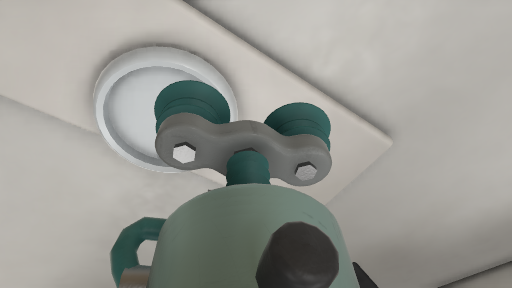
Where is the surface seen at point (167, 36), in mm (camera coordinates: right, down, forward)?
(-74, -90, 244)

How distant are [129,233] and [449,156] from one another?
1.386ft

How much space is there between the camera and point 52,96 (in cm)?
26.5

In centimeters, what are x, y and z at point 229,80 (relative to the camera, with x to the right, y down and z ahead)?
(-2.5, -5.9, 27.2)

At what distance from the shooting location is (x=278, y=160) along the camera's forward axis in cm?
11.5

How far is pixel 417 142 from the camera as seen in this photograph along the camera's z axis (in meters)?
0.365

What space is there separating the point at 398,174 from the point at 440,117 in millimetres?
92

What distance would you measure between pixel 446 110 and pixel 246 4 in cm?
25.9

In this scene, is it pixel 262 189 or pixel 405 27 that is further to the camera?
pixel 405 27

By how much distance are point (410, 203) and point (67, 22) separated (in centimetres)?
46.9

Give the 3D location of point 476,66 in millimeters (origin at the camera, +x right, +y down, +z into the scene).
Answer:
(233, -82, 309)

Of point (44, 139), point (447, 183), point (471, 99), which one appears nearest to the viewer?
point (44, 139)

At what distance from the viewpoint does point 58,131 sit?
30.8cm

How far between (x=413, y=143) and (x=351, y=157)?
0.289ft

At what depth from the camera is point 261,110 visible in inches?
11.61

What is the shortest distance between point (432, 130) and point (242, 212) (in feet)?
1.202

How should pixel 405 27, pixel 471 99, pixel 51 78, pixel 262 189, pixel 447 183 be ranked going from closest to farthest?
pixel 262 189 → pixel 51 78 → pixel 405 27 → pixel 471 99 → pixel 447 183

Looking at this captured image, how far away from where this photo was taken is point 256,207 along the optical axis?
0.063m

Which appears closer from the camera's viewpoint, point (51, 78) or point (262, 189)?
point (262, 189)

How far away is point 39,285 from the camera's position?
0.472 m

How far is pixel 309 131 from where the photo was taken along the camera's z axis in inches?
4.72

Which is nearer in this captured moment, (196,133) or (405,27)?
(196,133)

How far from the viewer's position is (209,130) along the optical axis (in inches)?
4.24
